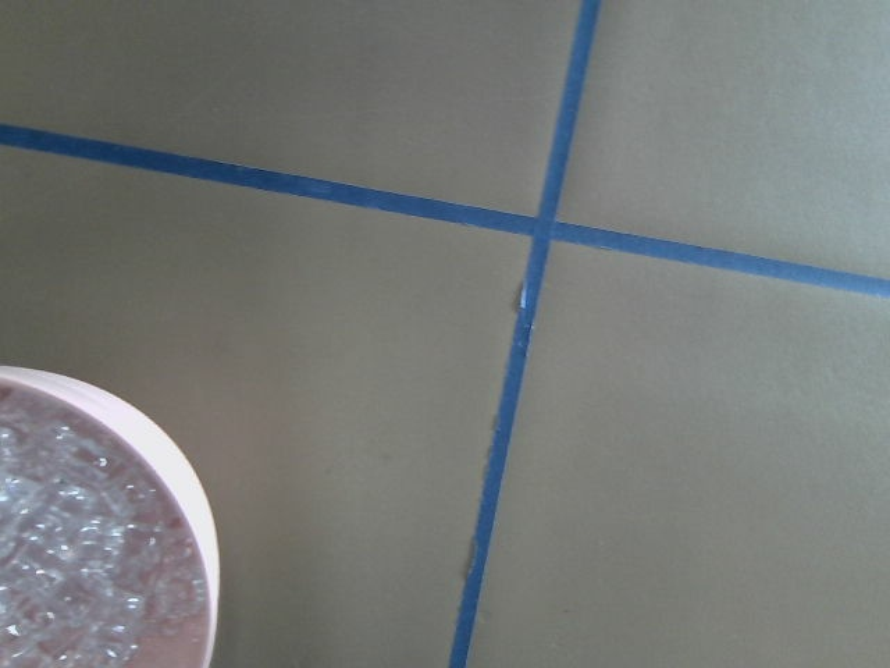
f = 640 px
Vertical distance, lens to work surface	34 centimeters
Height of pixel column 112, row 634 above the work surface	4 centimeters
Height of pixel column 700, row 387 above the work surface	0 centimeters
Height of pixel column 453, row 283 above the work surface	0 centimeters
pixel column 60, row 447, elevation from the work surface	4 centimeters
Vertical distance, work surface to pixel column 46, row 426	4 centimeters
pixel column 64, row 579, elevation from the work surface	4 centimeters
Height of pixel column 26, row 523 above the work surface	4 centimeters
